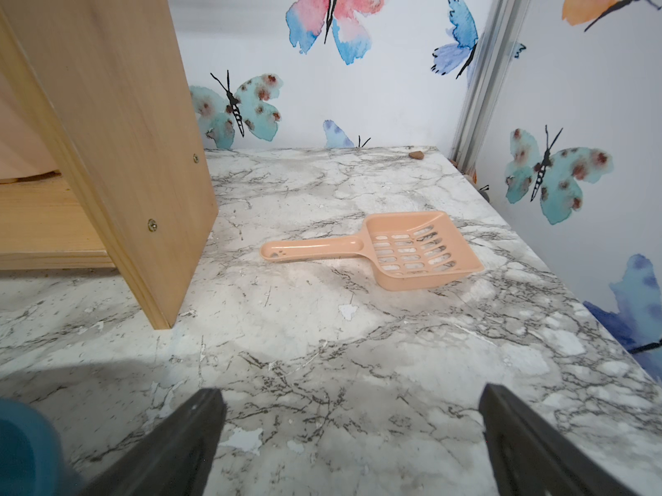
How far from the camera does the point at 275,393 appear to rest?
183 mm

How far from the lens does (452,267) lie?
255 millimetres

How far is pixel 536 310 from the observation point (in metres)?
0.238

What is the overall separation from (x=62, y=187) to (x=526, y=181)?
493 mm

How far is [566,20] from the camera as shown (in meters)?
0.306

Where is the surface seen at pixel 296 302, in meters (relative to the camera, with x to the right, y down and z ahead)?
(-0.028, 0.043, 0.236)

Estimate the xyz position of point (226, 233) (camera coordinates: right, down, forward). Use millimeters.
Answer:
(-108, -14, 297)

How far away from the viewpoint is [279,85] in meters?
0.426

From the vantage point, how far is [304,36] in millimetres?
392

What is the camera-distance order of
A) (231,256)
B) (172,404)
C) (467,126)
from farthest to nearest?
(467,126) → (231,256) → (172,404)

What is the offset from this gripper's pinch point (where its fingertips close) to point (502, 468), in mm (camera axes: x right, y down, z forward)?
(43, 8, -19)

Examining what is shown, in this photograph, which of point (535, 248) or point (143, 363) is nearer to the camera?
point (143, 363)

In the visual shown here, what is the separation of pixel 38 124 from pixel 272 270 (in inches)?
6.65

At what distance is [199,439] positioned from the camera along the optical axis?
0.093 m

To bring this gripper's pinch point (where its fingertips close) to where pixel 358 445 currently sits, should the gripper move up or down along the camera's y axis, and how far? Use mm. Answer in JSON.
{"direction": "down", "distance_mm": 58}

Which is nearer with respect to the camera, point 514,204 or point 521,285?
point 521,285

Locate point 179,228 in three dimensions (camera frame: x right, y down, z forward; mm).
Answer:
(-119, -15, 226)

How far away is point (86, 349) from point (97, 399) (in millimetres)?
40

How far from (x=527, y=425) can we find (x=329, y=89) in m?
0.458

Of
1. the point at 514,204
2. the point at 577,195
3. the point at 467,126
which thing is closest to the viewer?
the point at 577,195

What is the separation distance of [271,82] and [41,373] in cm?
40.0

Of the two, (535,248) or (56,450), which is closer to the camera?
(56,450)

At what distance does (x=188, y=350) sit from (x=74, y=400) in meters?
0.064

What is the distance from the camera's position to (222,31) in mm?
383

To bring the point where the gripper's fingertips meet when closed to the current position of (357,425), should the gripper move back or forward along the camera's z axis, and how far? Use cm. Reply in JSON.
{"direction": "forward", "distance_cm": 7.5}

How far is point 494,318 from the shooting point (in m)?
0.232

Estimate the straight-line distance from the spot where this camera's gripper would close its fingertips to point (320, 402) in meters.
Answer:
0.095
